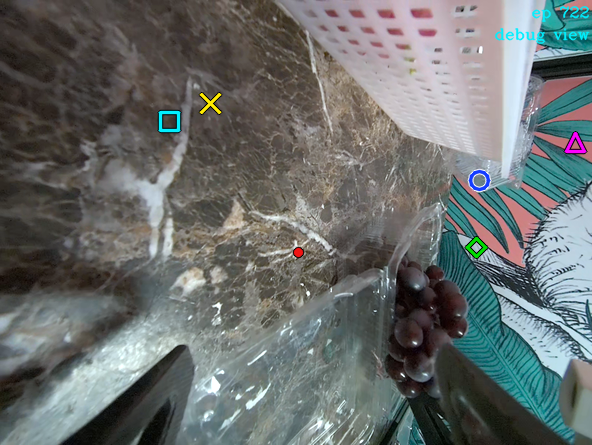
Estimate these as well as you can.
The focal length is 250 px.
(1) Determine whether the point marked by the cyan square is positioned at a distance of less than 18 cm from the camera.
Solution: yes
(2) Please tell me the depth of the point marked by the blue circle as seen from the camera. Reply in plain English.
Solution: I'd estimate 37.7 cm.
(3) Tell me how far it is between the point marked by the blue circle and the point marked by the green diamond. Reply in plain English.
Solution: 29.8 cm
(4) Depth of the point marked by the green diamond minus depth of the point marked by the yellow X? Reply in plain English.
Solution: The point marked by the green diamond is farther by 48.6 cm.
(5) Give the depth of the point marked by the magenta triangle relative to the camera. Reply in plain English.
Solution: 48.5 cm from the camera.
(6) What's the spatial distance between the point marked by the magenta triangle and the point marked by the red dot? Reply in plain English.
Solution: About 68.9 cm apart.
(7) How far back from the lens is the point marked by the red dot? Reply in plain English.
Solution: Close to 17.8 cm.
